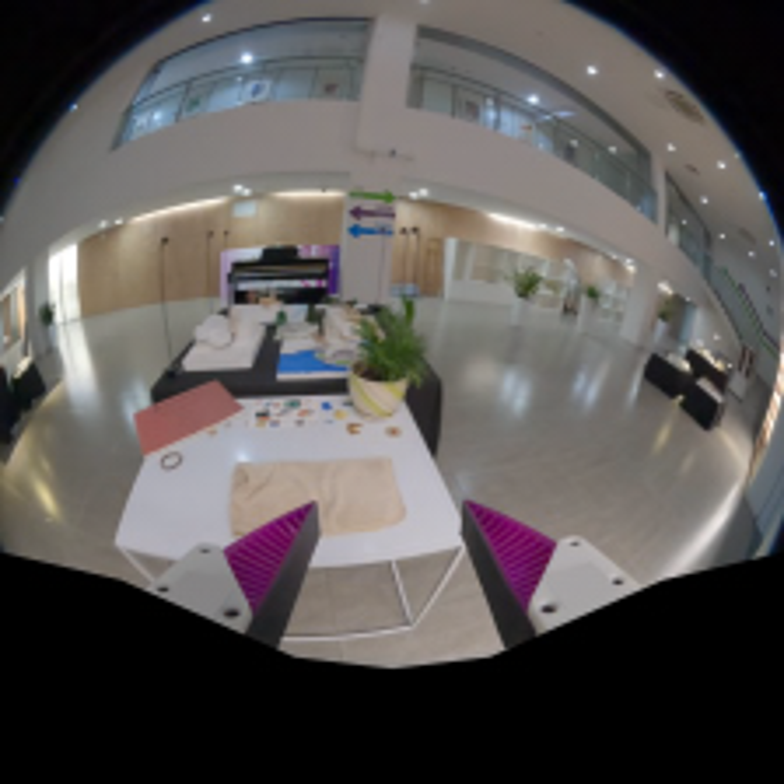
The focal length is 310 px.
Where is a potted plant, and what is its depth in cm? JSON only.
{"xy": [390, 362], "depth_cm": 82.1}
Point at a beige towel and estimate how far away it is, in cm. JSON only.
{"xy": [355, 495], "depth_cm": 65.0}
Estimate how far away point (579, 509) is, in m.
1.625
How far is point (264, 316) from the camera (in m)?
1.678
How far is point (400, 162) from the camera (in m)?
2.997
